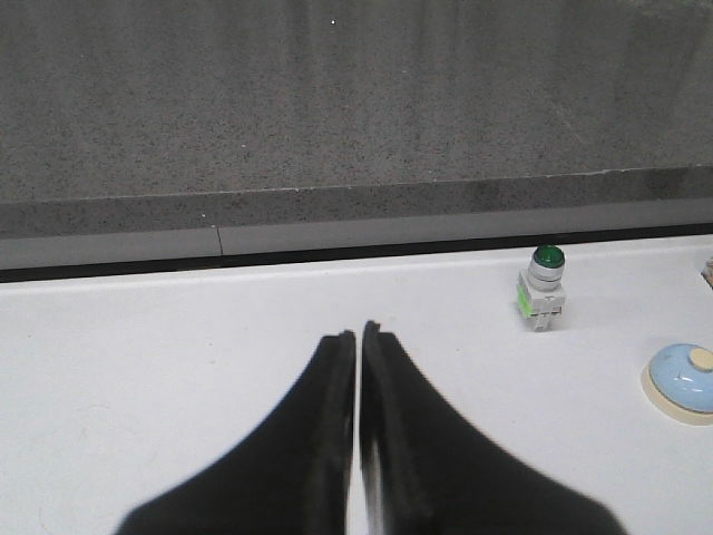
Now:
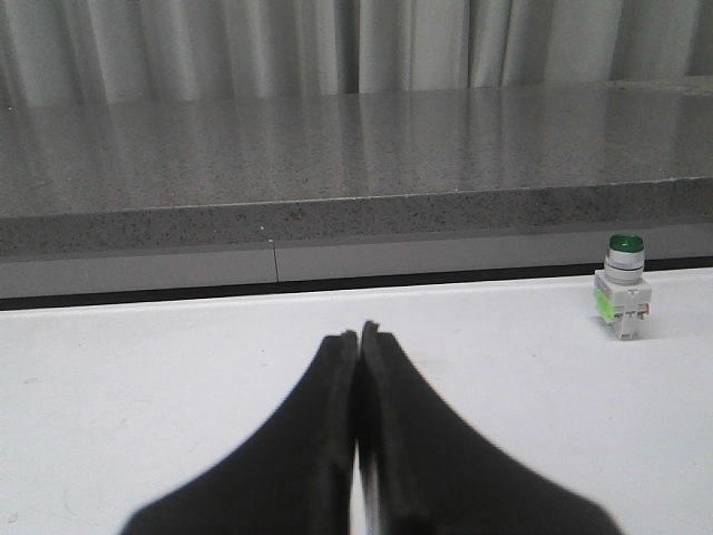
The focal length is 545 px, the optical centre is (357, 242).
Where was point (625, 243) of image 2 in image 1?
[548, 259]
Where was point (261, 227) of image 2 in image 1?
[202, 215]
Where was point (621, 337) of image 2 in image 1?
[535, 328]
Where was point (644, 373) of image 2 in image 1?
[549, 371]
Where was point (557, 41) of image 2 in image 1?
out of view
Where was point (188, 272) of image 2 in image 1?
[131, 250]
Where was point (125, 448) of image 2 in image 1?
[89, 462]
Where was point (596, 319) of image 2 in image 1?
[516, 305]
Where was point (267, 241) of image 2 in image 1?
[210, 226]
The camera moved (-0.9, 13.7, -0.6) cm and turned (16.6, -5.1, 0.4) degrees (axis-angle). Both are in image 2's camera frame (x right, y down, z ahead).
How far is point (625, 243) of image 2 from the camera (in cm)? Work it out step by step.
Match in image 1: (548, 259)
Lens distortion: small
Without the rotation = (548, 259) rotated by (-16.6, 5.1, -0.4) degrees = (618, 425)
Disparity in y = 425 - 243 = 182 px
Pixels from centre = 425 - 242 = 183 px
Depth = (focal length × move down - pixels from centre × move ahead) / disparity = (545 × 13.7 - 183 × (-0.6)) / 182 = (7466.5 - (-109.8)) / 182 = 7576.3 / 182 = 41.6 cm
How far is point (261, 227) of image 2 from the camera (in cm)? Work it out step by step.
Match in image 1: (202, 215)
Lens distortion: small
Without the rotation = (202, 215) rotated by (-16.6, 5.1, -0.4) degrees = (250, 375)
Disparity in y = 375 - 227 = 148 px
Pixels from centre = 375 - 242 = 133 px
Depth = (focal length × move down - pixels from centre × move ahead) / disparity = (545 × 13.7 - 133 × (-0.6)) / 148 = (7466.5 - (-79.8)) / 148 = 7546.3 / 148 = 51.0 cm
